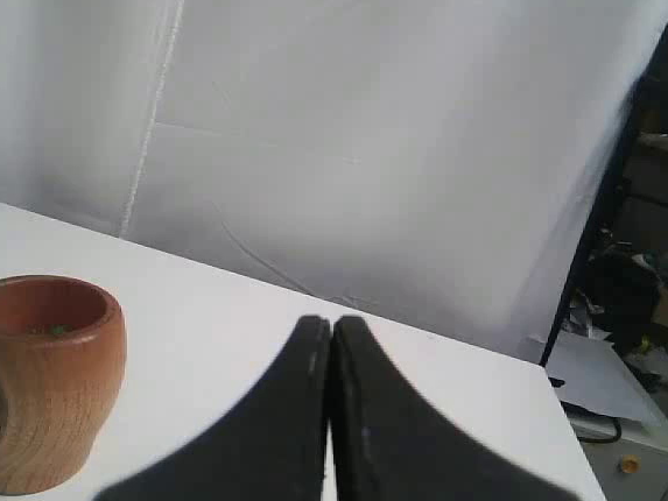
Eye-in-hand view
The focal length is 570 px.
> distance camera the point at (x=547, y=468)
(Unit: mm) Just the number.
528
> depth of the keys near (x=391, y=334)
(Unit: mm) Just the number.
No keys in this image.
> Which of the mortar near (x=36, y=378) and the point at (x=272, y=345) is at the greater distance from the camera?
point at (x=272, y=345)
